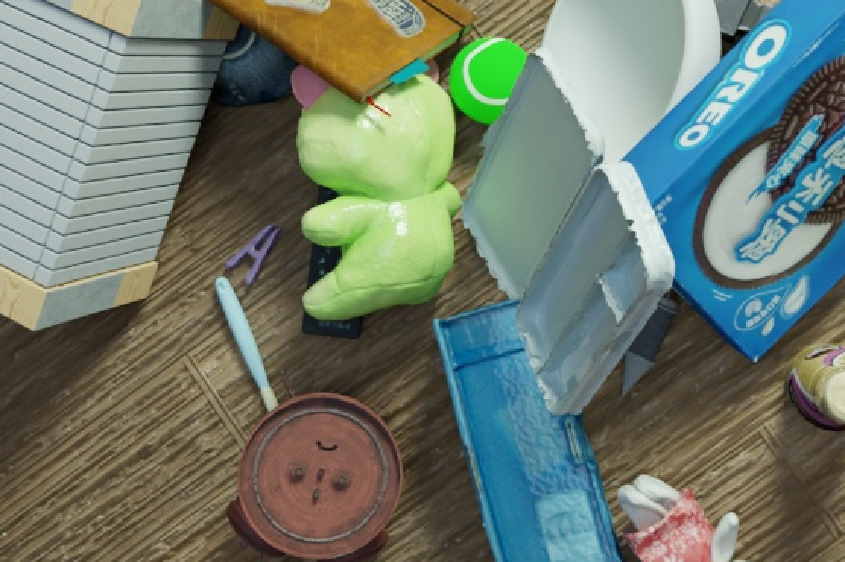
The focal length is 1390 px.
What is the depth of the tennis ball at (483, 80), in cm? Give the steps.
Opposite edges: (504, 37), (465, 116)
Real size: about 6.6 cm
Size in the image = sqrt((504 - 465)^2 + (116 - 37)^2) = 88 px
Depth = focal length * real size / size in the image = 1390 * 6.6 / 88 = 104.2 cm
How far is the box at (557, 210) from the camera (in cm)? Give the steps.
Opposite edges: (537, 52), (578, 412)
Real size: about 24.3 cm
Size in the image = sqrt((578 - 537)^2 + (412 - 52)^2) = 362 px
Depth = focal length * real size / size in the image = 1390 * 24.3 / 362 = 93.3 cm
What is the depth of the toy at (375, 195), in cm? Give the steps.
Opposite edges: (308, 70), (318, 320)
Real size: about 18.3 cm
Size in the image = sqrt((318 - 308)^2 + (320 - 70)^2) = 250 px
Depth = focal length * real size / size in the image = 1390 * 18.3 / 250 = 101.7 cm
